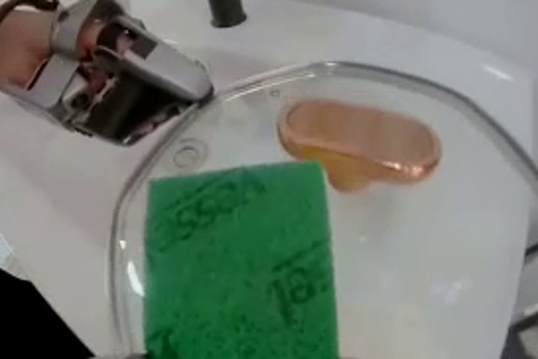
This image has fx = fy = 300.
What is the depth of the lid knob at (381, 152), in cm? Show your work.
Actual span ≈ 7.0 cm
Edges: (278, 136), (438, 162)
Apparent span = √((438 - 278)² + (162 - 136)²) = 162 px
Distance = focal length × actual span / apparent span = 300 × 7.0 / 162 = 13.0 cm
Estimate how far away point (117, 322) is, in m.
0.184
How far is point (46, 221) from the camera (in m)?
0.238
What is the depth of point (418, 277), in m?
0.169
